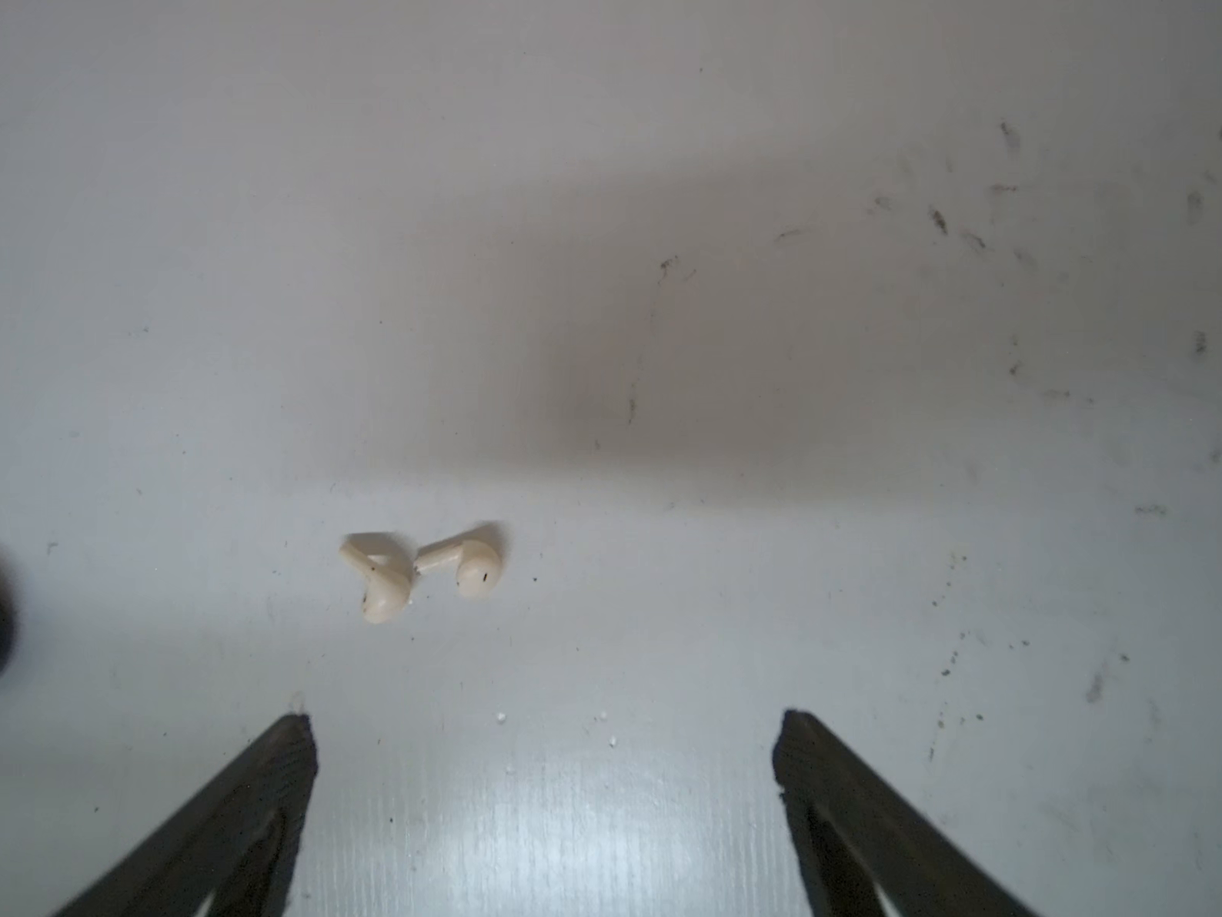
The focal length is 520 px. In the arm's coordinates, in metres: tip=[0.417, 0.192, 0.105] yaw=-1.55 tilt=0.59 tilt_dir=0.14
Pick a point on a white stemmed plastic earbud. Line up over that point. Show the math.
White stemmed plastic earbud: at (473, 556)
Going straight down, the gripper lands at: (562, 631)
Gap right in the picture ≈ -0.031 m
Gap up in the picture ≈ 0.026 m
Picture right, in the arm's axes = (cos(yaw), sin(yaw)) = (cos(-1.55), sin(-1.55)) = (0.021, -1.000)
Picture up, in the arm's axes = (-sin(yaw), cos(yaw)) = (1.000, 0.021)
Move = gap right × picture right + gap up × picture up = -0.031 × (0.021, -1.000) + 0.026 × (1.000, 0.021) = (0.025, 0.032) m
Goal = tip + move = (0.417, 0.192) + (0.025, 0.032) = (0.442, 0.224) m
Length of the move = √(0.025² + 0.032²) = 0.041 m
Lined up before the move (within 0.02 m)? 0.041 ≥ 0.02, so no
